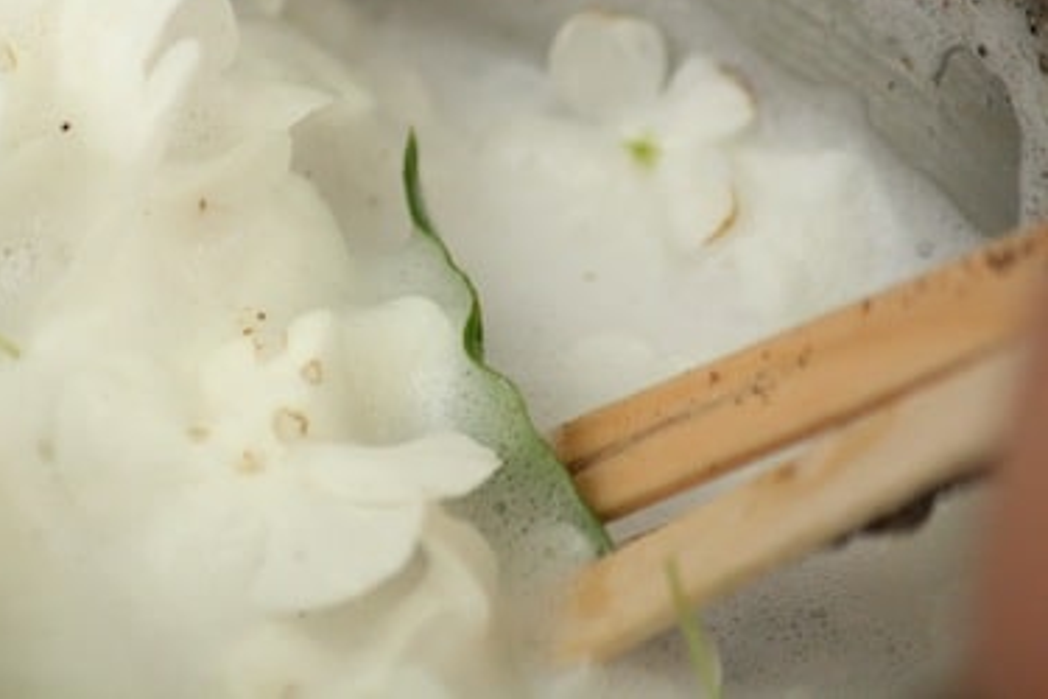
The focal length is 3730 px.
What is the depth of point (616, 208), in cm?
34.6
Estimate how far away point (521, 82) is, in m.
0.362
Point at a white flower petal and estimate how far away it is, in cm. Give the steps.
Location: (398, 468)
Edge pixels: (303, 471), (498, 465)
Apparent span = sqrt((498 - 303)**2 + (471 - 465)**2) = 195 px
Physical span ~ 1.6 cm
Distance from the camera = focal length * physical span / apparent span = 3730 * 1.6 / 195 = 30.6 cm
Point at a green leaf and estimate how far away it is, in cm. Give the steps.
Location: (504, 420)
Edge pixels: (409, 135), (593, 549)
Apparent span = sqrt((593 - 409)**2 + (549 - 135)**2) = 453 px
Physical span ~ 3.7 cm
Distance from the camera = focal length * physical span / apparent span = 3730 * 3.7 / 453 = 30.5 cm
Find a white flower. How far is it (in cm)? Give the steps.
Location: (658, 116)
Edge pixels: (577, 15), (736, 216)
Apparent span = sqrt((736 - 577)**2 + (216 - 15)**2) = 256 px
Physical span ~ 2.4 cm
Distance from the camera = focal length * physical span / apparent span = 3730 * 2.4 / 256 = 35.0 cm
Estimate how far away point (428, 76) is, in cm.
36.2
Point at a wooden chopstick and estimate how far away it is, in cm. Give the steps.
Location: (803, 381)
Edge pixels: (574, 476), (1043, 269)
Apparent span = sqrt((1043 - 574)**2 + (476 - 269)**2) = 513 px
Physical span ~ 3.9 cm
Distance from the camera = focal length * physical span / apparent span = 3730 * 3.9 / 513 = 28.4 cm
